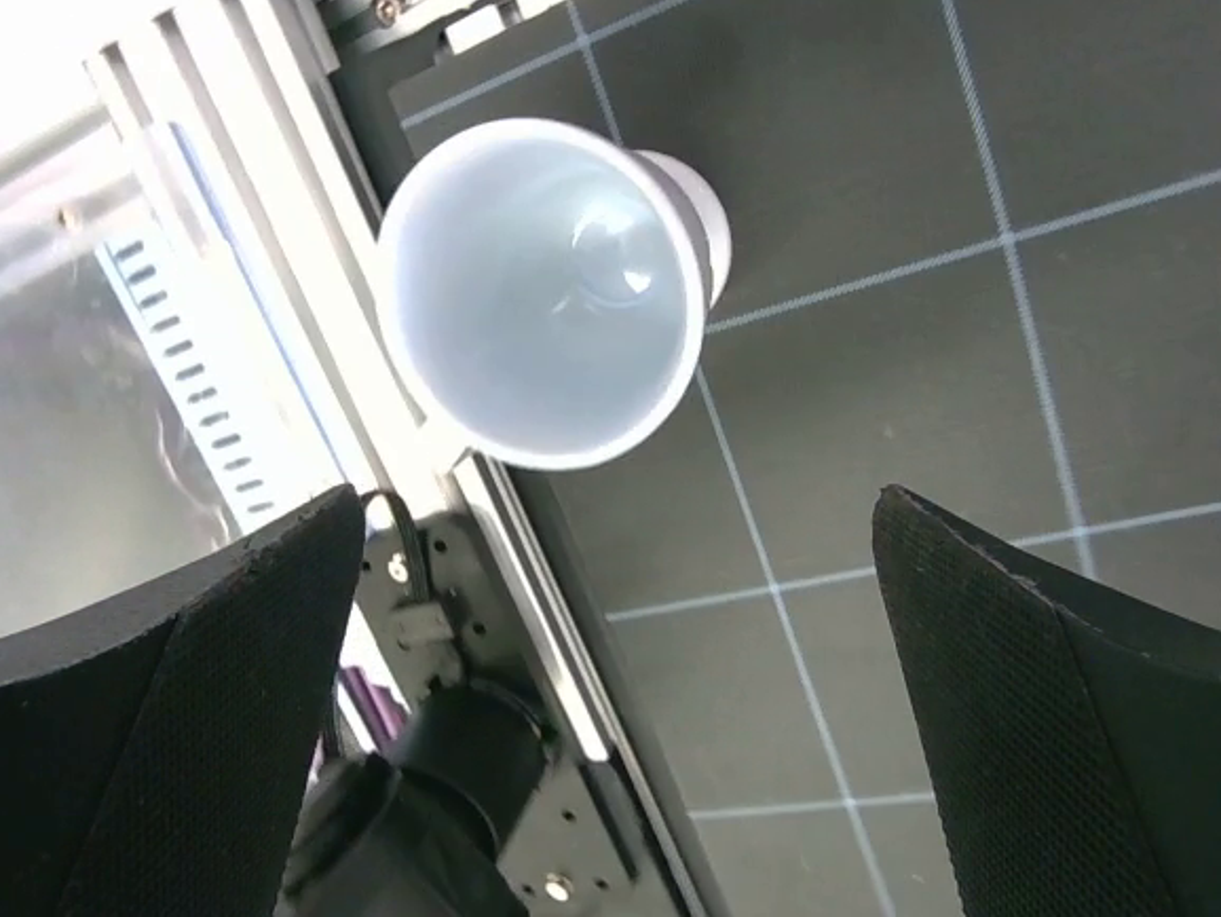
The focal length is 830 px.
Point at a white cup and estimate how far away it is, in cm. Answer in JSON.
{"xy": [552, 282], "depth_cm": 26.6}
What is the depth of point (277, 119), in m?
0.310
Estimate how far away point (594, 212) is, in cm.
26.9
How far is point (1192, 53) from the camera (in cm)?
23.1
